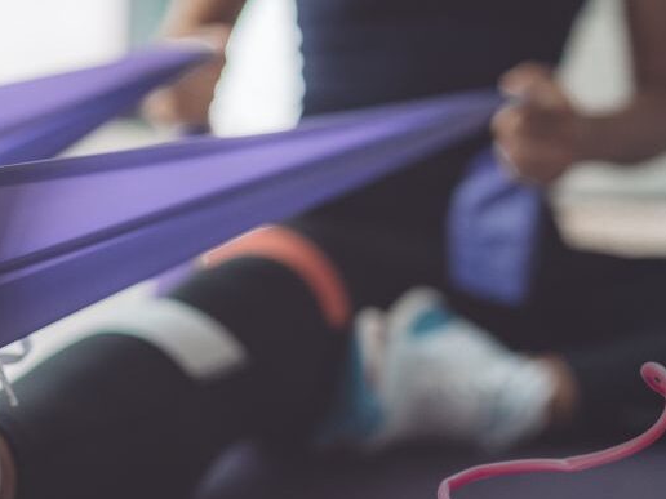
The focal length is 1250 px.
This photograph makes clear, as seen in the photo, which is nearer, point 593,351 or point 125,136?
point 593,351

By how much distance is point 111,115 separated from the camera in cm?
84

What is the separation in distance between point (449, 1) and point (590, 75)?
88.1 inches

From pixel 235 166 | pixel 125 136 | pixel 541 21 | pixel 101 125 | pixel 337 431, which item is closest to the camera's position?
pixel 235 166

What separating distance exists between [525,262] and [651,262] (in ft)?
0.55

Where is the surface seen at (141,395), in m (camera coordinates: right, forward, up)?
(-0.11, 0.73, -0.09)

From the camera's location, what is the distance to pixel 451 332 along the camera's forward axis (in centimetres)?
107

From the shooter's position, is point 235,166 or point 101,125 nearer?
point 235,166

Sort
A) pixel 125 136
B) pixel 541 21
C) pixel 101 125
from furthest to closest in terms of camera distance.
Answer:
1. pixel 125 136
2. pixel 541 21
3. pixel 101 125

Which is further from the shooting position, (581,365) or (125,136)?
(125,136)

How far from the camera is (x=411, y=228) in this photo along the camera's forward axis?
3.83 feet

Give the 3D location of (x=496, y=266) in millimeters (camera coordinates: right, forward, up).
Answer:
(140, 1109, -15)

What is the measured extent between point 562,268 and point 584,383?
13 cm

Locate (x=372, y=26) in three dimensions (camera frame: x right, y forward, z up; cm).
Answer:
(4, 122, 22)

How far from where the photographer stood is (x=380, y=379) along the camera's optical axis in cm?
102

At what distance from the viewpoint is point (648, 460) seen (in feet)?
2.07

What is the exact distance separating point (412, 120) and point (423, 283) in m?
0.29

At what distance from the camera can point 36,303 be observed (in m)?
0.57

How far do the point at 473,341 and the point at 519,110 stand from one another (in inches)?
7.8

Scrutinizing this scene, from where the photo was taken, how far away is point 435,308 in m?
1.10

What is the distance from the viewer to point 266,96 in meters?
4.03

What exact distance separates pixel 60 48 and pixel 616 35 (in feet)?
5.68

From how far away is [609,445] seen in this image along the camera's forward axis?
1.04 meters
